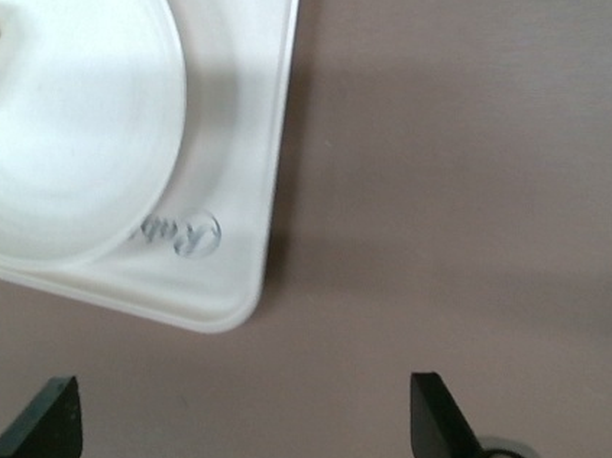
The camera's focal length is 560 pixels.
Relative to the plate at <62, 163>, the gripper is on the right.
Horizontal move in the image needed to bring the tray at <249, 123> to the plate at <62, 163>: left.
